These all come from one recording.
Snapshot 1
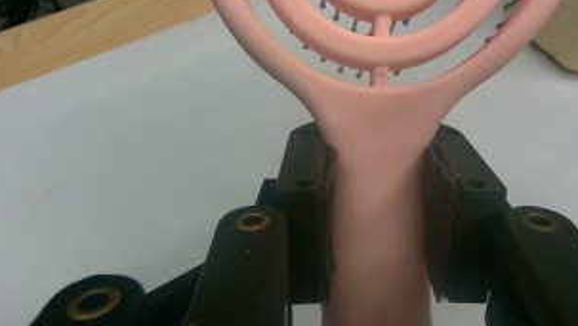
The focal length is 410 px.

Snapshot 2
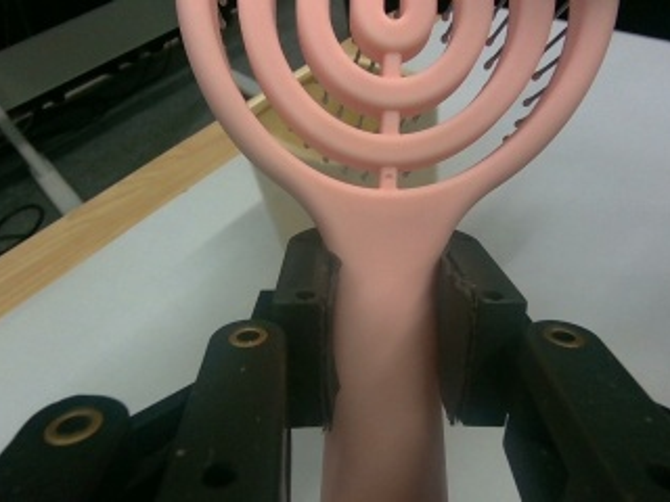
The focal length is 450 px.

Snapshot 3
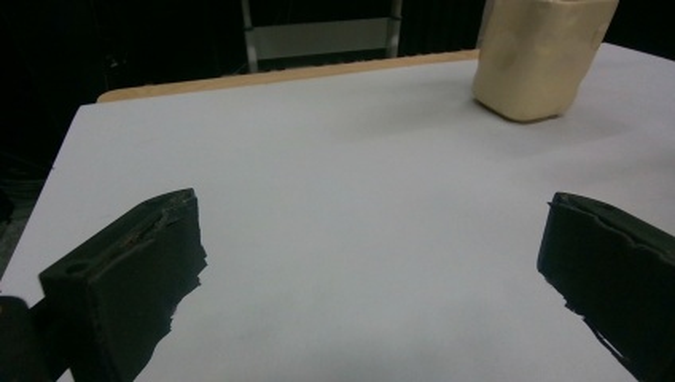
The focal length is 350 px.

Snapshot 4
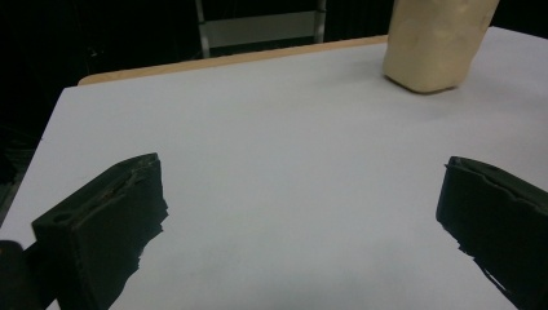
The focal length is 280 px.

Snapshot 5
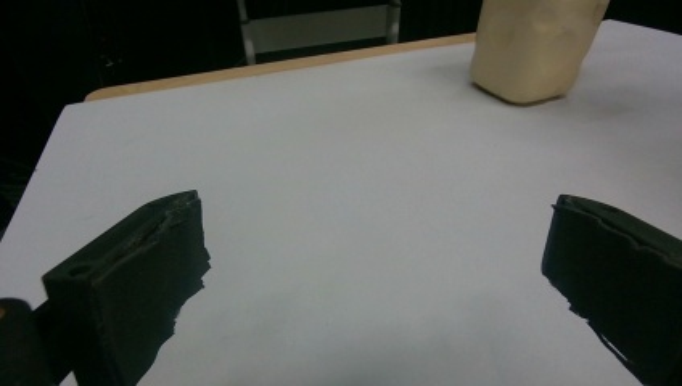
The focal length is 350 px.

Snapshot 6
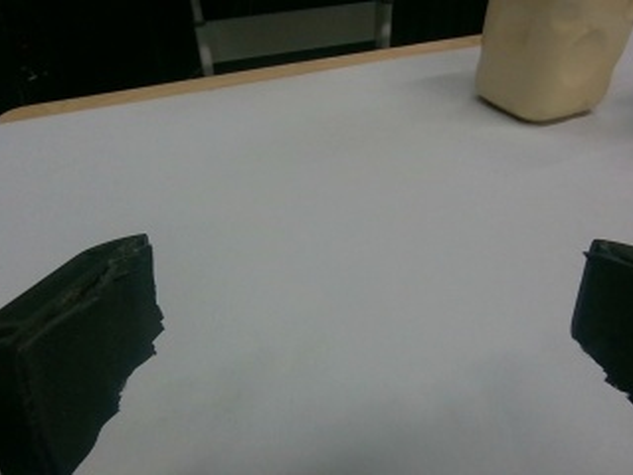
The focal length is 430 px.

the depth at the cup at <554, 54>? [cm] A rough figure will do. 29cm or so.
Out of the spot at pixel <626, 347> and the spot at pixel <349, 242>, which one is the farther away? My answer is the spot at pixel <349, 242>.
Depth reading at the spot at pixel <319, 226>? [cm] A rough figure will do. Estimated at 24cm.
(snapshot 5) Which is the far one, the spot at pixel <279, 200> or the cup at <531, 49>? The farther one is the cup at <531, 49>.
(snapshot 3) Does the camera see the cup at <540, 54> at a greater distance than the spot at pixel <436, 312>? yes
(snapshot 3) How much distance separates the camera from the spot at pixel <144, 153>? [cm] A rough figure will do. Maybe 29cm.
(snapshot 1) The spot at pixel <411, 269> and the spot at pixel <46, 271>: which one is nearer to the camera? The spot at pixel <411, 269>, I think.
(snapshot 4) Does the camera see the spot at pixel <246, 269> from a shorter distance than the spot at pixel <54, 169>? yes
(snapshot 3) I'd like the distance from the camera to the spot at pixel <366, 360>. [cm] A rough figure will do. Roughly 16cm from the viewpoint.
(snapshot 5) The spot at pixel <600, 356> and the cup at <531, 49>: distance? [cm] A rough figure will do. Looks like 25cm.
